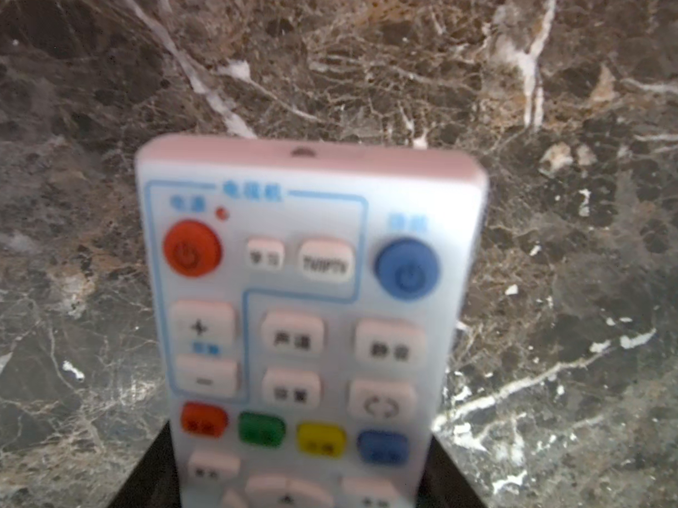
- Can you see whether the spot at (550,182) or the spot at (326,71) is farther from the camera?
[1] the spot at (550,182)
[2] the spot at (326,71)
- [1]
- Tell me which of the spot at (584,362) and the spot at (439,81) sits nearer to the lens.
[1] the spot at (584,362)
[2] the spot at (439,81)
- [2]
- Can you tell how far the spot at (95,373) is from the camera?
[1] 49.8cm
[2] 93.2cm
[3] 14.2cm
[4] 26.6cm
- [3]
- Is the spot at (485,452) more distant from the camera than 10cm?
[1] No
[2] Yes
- [2]
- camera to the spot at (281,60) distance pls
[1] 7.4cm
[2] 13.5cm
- [2]
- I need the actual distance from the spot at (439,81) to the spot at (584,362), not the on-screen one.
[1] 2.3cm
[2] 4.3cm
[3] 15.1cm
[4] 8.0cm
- [3]
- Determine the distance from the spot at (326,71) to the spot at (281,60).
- 1.8cm.
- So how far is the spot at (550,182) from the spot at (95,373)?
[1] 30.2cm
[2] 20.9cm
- [2]
